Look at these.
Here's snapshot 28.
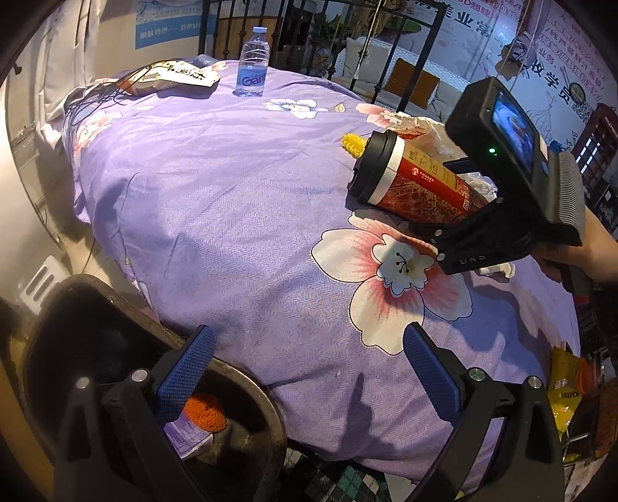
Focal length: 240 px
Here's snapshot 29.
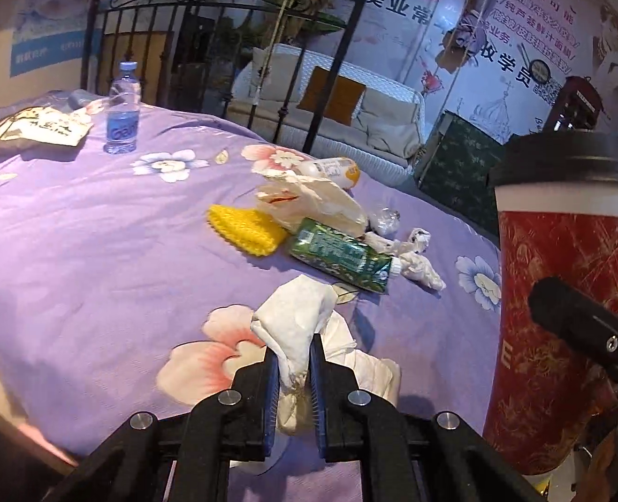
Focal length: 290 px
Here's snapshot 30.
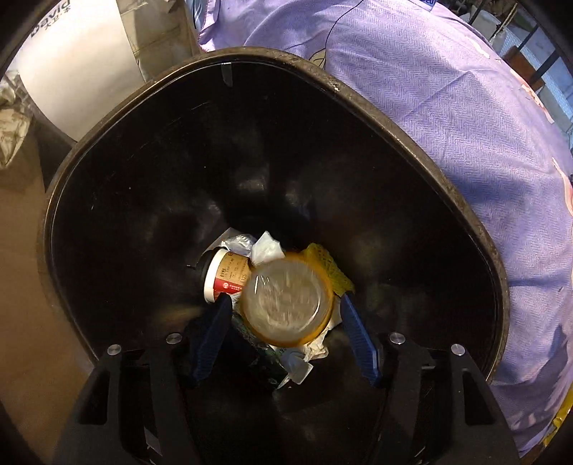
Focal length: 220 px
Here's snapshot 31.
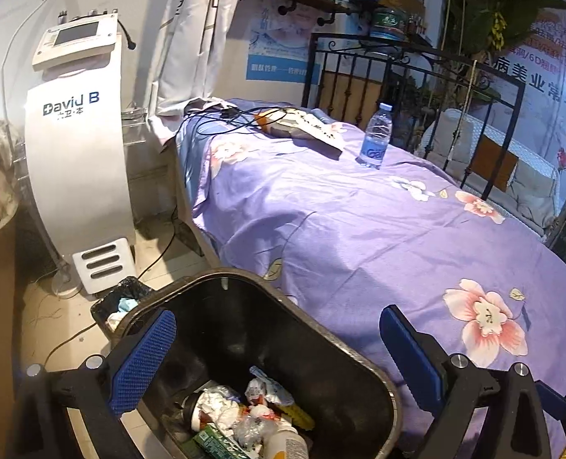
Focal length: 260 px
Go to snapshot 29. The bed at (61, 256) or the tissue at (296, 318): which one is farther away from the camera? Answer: bed
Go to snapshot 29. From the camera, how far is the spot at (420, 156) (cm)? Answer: 134.9
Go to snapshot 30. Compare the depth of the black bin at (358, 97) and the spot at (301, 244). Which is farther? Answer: spot at (301, 244)
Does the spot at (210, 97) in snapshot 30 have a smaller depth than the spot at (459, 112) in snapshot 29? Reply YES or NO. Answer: YES
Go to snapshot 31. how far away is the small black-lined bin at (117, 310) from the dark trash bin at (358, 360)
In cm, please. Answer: 67.8
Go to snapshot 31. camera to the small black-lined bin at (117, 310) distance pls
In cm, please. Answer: 60.1
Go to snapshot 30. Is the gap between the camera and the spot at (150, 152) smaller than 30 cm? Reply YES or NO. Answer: YES
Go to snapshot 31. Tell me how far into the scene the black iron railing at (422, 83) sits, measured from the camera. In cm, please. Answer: 191.3
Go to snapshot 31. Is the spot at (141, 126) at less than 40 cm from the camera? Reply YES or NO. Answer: NO
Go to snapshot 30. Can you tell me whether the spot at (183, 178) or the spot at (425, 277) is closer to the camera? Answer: spot at (425, 277)
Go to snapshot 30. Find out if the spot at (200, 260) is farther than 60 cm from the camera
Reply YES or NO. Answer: NO
